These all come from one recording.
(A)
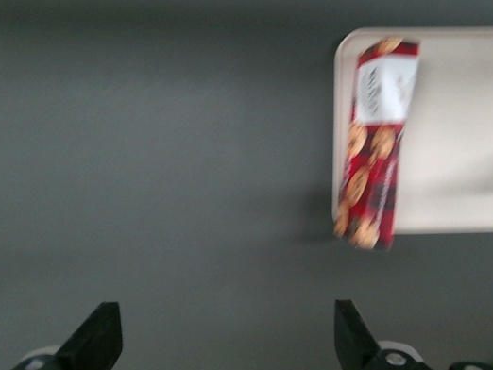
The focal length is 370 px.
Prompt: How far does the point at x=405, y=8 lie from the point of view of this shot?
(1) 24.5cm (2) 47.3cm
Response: (2) 47.3cm

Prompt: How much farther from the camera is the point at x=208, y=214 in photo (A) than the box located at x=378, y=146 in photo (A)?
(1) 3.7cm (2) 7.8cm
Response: (2) 7.8cm

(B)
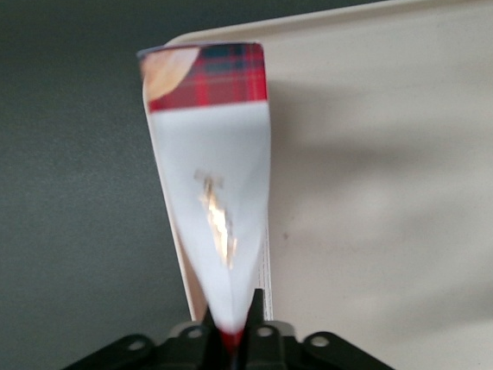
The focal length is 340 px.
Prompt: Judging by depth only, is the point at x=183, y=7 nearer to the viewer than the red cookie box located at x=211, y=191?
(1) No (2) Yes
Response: (1) No

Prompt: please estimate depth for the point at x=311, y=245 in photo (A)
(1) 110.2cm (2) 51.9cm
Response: (2) 51.9cm

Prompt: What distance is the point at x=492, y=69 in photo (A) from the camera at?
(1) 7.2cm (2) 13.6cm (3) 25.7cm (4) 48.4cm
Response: (4) 48.4cm

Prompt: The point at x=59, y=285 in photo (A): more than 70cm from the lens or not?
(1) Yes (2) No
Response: (2) No

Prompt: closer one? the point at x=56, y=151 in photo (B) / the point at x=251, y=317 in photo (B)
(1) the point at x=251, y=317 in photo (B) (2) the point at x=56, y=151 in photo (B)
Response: (1) the point at x=251, y=317 in photo (B)

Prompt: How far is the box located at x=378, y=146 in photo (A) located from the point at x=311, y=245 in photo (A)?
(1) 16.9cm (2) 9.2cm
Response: (1) 16.9cm

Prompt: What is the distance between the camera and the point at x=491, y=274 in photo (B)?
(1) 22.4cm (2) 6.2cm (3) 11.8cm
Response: (1) 22.4cm

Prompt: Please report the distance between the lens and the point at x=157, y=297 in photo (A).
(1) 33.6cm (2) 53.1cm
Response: (2) 53.1cm

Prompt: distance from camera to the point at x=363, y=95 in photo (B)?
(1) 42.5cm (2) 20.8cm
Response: (2) 20.8cm

